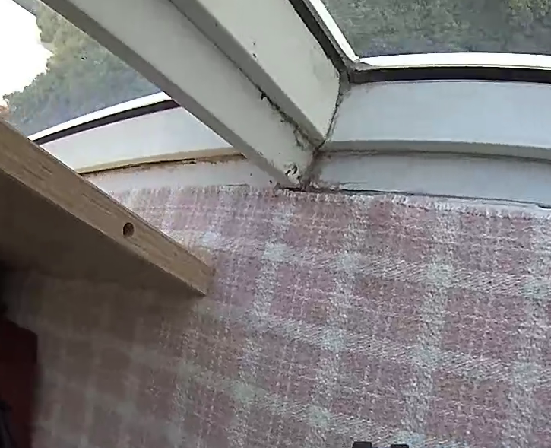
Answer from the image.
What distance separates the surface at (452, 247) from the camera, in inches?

7.9

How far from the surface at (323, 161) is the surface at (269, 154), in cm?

3.8

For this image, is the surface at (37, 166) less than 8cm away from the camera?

no

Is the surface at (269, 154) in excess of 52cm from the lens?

no

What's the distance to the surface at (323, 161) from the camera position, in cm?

25.8

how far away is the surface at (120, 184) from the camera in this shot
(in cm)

35.0

